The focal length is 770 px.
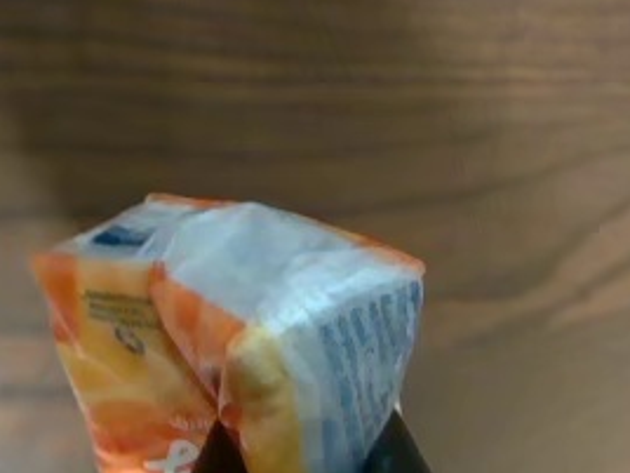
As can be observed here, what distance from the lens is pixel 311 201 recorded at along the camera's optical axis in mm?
203

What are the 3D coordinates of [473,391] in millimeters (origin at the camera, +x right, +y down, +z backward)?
(52, 51, -256)

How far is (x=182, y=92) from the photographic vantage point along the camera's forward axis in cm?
17.5

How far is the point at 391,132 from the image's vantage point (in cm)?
21.7

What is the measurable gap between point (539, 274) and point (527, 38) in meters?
0.08

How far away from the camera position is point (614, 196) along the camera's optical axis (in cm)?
29.2

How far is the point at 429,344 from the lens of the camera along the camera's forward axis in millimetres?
240

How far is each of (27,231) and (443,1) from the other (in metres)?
0.14

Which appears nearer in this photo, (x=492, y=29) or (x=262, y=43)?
(x=262, y=43)

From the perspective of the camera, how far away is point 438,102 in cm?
22.7

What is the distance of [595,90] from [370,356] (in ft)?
0.73

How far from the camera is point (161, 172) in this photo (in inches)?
6.88

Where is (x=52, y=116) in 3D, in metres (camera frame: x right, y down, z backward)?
(-0.055, -0.025, -0.158)

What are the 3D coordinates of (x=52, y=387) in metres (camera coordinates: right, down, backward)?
(-0.057, 0.033, -0.167)

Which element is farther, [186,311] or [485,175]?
[485,175]

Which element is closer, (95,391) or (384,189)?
(95,391)

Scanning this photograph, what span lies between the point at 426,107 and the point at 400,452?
161 millimetres

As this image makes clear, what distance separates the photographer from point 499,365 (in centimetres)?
26.3

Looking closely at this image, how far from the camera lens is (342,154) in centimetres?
20.7

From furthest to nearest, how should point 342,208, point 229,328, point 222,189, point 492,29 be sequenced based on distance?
point 492,29, point 342,208, point 222,189, point 229,328

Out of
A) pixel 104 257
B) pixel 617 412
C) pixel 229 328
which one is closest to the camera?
pixel 229 328

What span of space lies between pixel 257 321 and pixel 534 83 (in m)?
0.20

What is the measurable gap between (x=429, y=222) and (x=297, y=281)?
0.493 feet
